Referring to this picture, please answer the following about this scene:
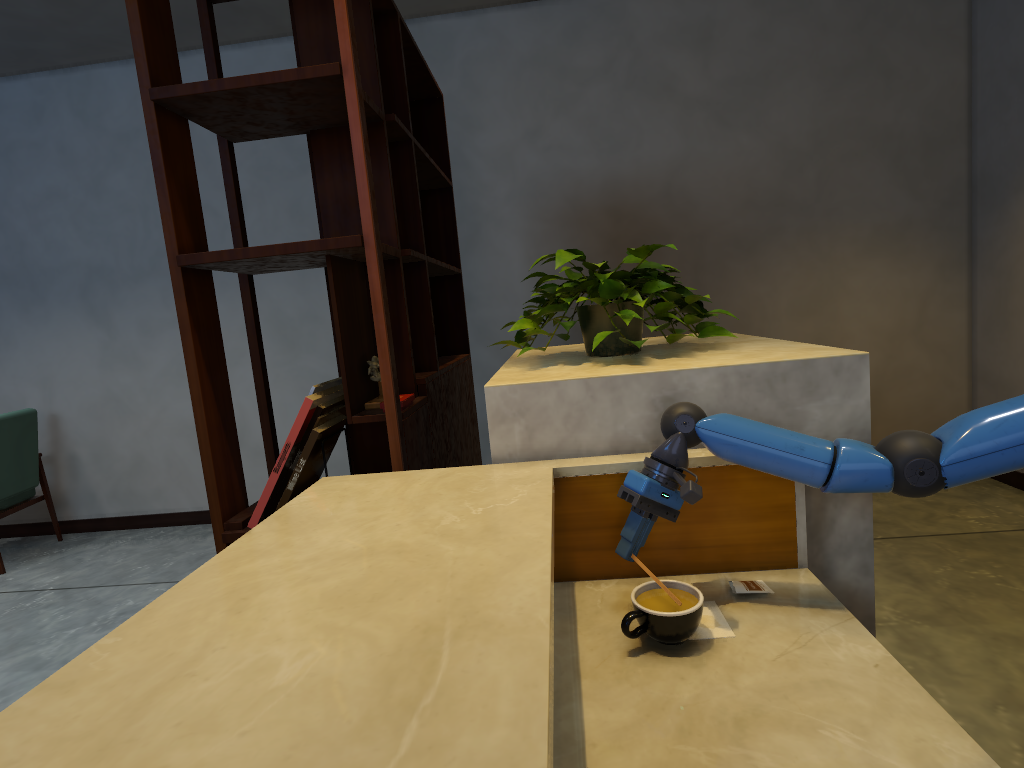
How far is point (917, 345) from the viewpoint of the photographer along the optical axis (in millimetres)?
3735

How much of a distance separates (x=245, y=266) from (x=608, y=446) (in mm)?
967

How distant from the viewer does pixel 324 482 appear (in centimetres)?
109.1

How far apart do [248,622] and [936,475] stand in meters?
0.878

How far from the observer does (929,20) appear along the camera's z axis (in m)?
3.492

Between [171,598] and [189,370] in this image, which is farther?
[189,370]

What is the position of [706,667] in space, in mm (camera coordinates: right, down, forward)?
(260, 379, 783)

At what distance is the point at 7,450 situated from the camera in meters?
3.771

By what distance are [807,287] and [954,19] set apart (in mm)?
1740

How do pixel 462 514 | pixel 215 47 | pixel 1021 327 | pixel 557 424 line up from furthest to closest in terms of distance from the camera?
pixel 1021 327
pixel 215 47
pixel 557 424
pixel 462 514

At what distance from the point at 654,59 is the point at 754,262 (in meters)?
1.409

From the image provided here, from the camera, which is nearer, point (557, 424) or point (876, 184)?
point (557, 424)

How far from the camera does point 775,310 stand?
377.1cm

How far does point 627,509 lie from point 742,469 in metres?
0.210

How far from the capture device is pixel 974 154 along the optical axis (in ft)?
11.634

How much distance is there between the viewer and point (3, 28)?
132.66 inches

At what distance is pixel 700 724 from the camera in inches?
26.79

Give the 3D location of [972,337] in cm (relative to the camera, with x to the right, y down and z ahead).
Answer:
(291.1, -29.4, 370.0)

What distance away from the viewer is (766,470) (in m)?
0.894

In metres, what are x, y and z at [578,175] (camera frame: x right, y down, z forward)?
(0.426, -1.337, 3.753)

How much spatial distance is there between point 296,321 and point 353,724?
3.902 meters

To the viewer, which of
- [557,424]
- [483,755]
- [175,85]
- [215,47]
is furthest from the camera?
[215,47]

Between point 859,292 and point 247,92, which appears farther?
point 859,292
